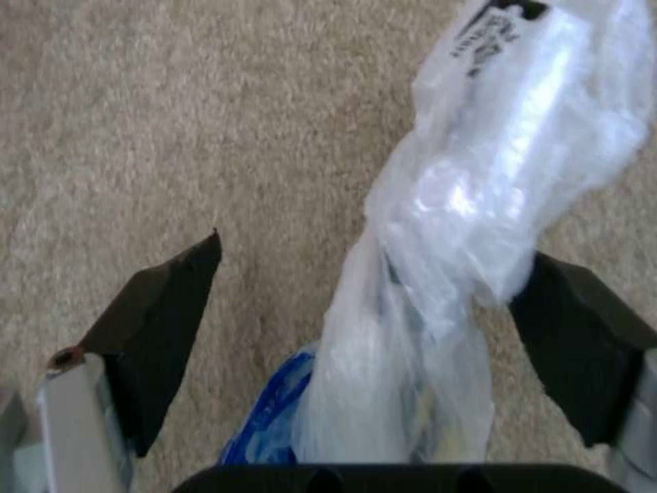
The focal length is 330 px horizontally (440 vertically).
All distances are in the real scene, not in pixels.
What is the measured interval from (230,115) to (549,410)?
0.576ft

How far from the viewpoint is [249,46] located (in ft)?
0.56

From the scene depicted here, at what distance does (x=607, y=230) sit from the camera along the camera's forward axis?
146 mm

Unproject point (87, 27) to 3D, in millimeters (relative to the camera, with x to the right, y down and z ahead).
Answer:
(-134, -90, 181)

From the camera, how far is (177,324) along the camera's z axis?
0.09 meters

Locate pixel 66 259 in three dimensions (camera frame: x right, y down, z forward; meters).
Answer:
(-0.130, 0.005, 0.161)

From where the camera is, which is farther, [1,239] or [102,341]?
[1,239]

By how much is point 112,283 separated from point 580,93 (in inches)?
7.41

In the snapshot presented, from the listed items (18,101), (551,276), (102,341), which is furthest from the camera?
(18,101)

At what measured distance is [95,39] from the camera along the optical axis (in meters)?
0.18

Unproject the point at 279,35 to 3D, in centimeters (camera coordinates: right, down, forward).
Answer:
(-2.6, -8.2, 17.2)

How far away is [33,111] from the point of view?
6.83 inches

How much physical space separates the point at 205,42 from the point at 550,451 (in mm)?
215

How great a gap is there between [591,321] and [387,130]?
0.338 ft

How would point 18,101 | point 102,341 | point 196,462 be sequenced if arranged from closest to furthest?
point 102,341
point 196,462
point 18,101

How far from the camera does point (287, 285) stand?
152 millimetres

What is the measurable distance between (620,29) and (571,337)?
63 mm

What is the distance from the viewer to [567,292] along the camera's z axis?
9.0 centimetres

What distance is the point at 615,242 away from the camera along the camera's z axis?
14.5cm

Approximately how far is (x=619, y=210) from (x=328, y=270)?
0.13 meters

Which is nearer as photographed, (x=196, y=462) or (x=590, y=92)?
(x=590, y=92)

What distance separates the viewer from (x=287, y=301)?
15.1cm

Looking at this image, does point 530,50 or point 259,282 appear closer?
point 530,50
